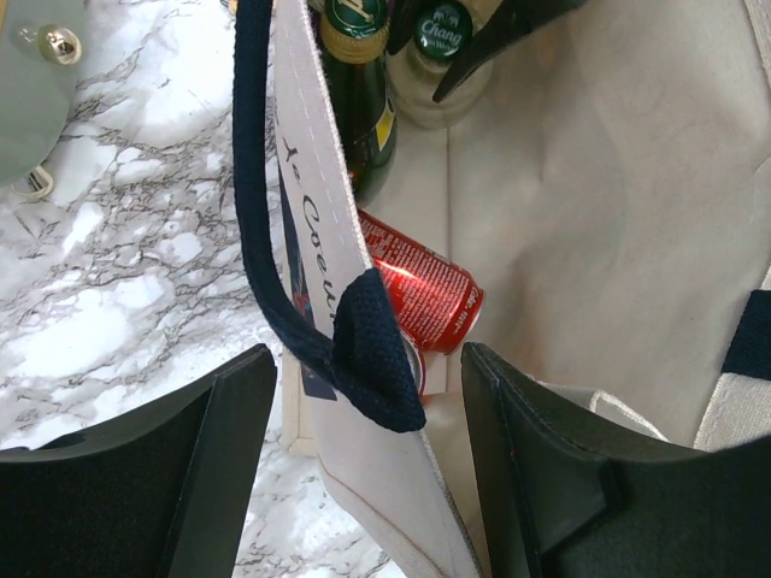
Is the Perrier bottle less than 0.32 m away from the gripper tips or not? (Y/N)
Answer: Y
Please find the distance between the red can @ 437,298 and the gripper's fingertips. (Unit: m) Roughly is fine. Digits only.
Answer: 0.16
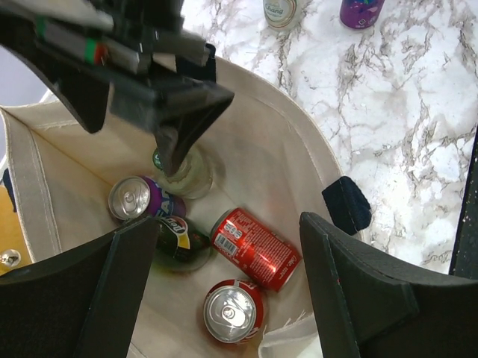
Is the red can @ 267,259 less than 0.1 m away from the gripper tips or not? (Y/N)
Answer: N
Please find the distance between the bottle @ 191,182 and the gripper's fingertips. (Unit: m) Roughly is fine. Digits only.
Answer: 0.24
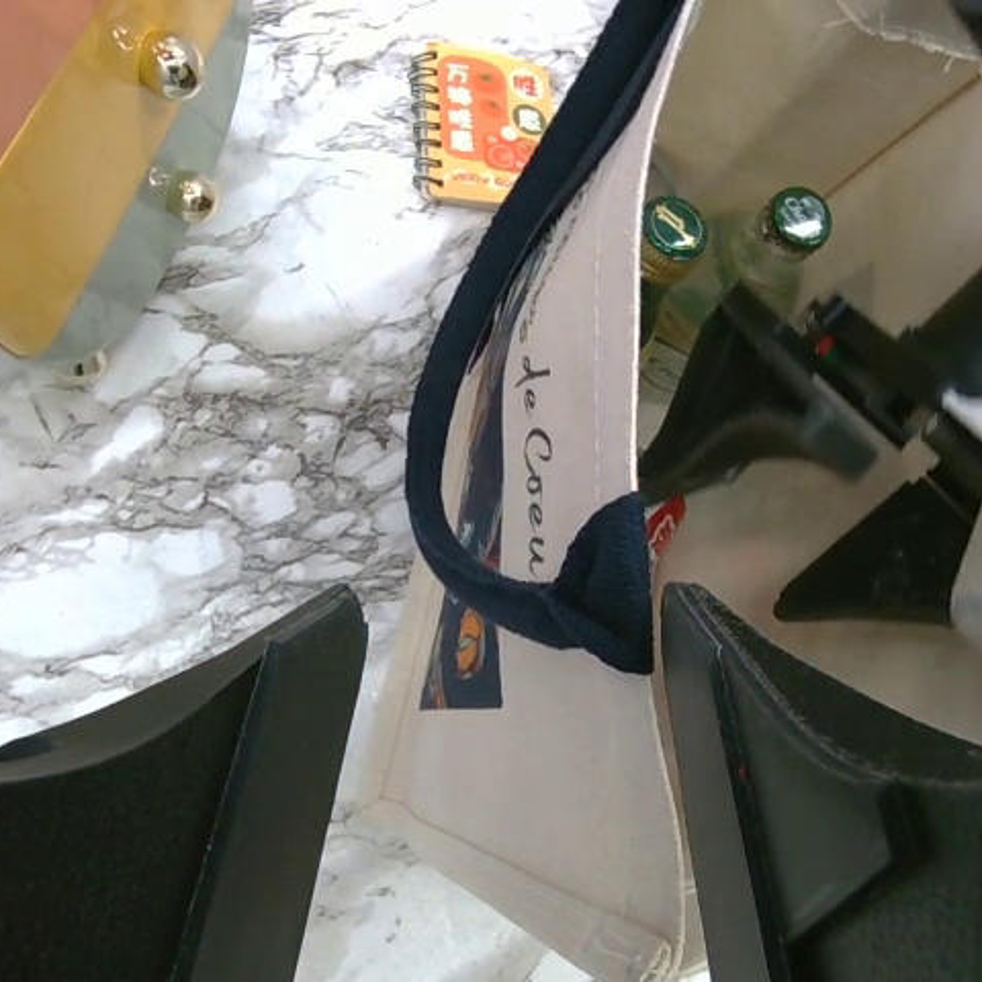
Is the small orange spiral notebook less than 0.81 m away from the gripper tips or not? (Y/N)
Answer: Y
